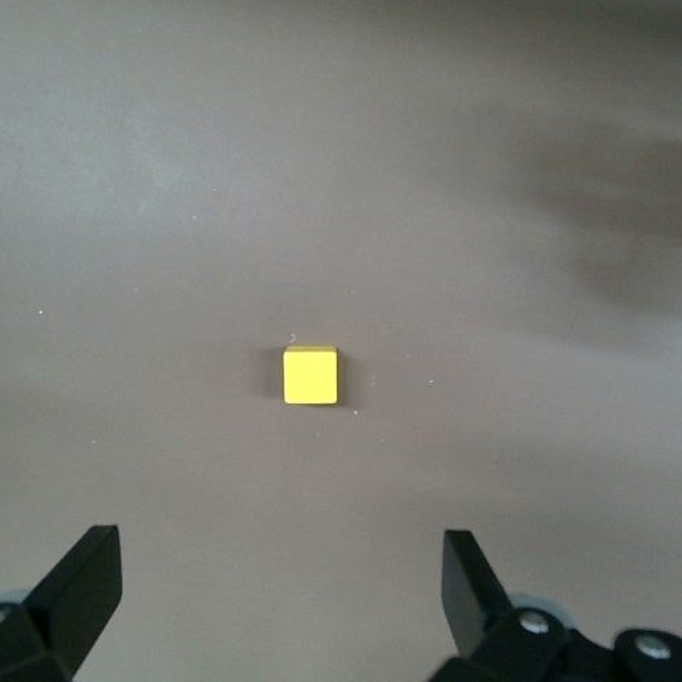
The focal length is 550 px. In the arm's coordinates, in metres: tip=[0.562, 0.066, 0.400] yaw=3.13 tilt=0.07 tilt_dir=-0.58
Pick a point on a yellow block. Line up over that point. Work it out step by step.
Yellow block: at (311, 365)
Spot straight below the gripper: (329, 376)
Gap right in the picture ≈ -0.016 m
Gap up in the picture ≈ 0.011 m
Picture right, in the arm's axes = (cos(yaw), sin(yaw)) = (cos(3.13), sin(3.13)) = (-1.000, 0.012)
Picture up, in the arm's axes = (-sin(yaw), cos(yaw)) = (-0.012, -1.000)
Move = gap right × picture right + gap up × picture up = -0.016 × (-1.000, 0.012) + 0.011 × (-0.012, -1.000) = (0.016, -0.011) m
Goal = tip + move = (0.562, 0.066) + (0.016, -0.011) = (0.578, 0.055) m
Distance to move = √(0.016² + (-0.011)²) = 0.019 m
Lined up to begin with (within 0.02 m)? 0.019 < 0.02, so yes
